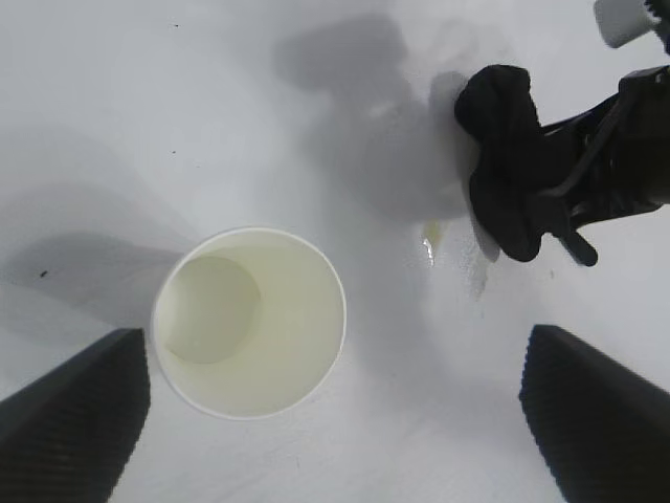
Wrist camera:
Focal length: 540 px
**Find the depth of pixel (22, 37).**
Around 236 mm.

**Check which of pixel (496, 282) and pixel (112, 444) is farther from the camera.**
Pixel (496, 282).

**Pixel (496, 282) and pixel (22, 37): distance?**
Around 289 mm.

